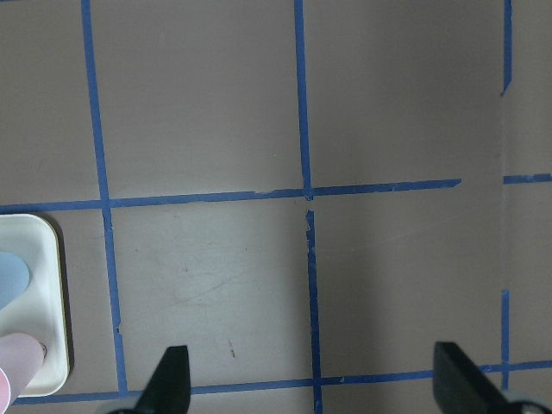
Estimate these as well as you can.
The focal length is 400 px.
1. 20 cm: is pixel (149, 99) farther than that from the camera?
yes
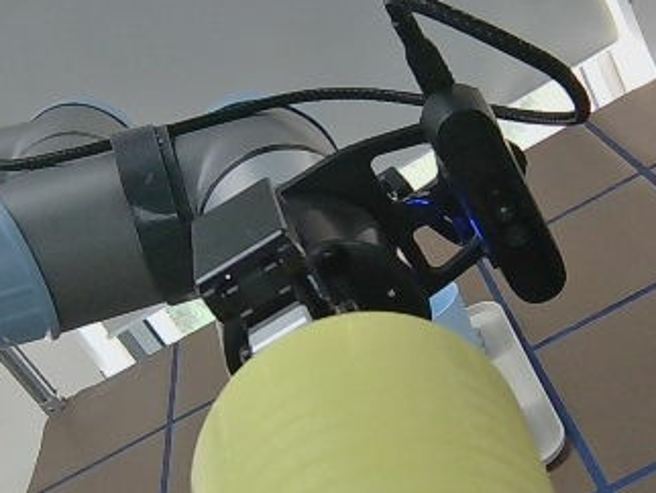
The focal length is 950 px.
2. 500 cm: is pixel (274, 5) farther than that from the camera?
no
